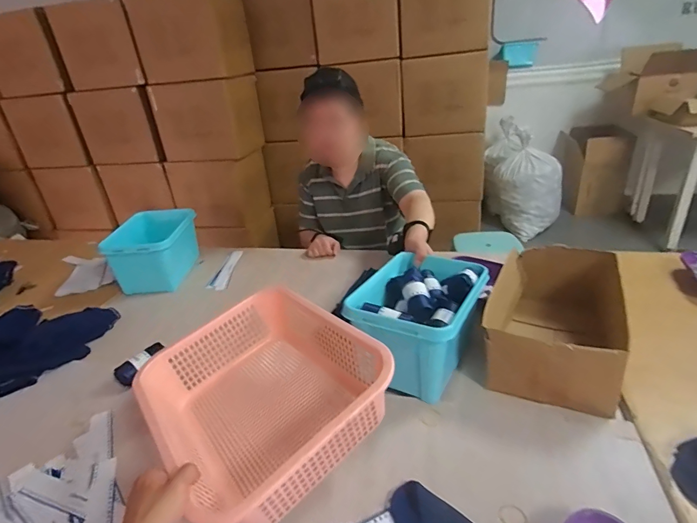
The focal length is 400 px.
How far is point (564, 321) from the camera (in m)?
0.704
